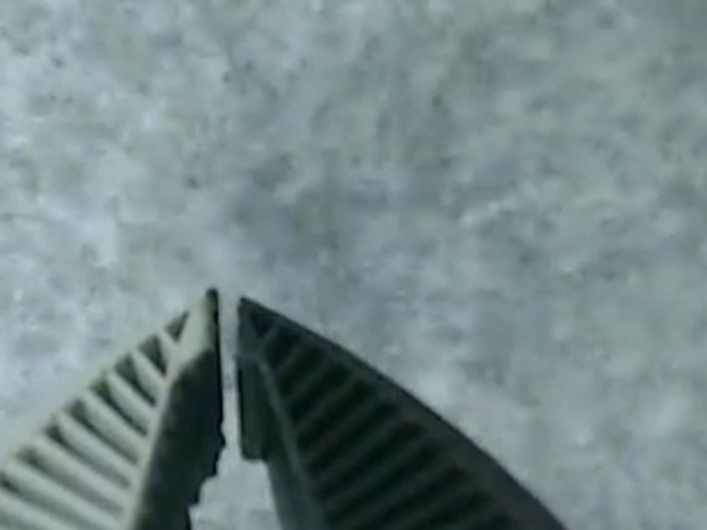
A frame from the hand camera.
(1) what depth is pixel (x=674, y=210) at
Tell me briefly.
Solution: It's 5.0 in away.
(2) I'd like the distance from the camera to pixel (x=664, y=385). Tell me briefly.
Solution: About 5.3 in from the camera.
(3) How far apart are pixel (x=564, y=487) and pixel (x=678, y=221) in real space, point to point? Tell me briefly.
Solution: About 1.5 in apart.
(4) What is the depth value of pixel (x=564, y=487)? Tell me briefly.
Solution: Roughly 5.5 in.
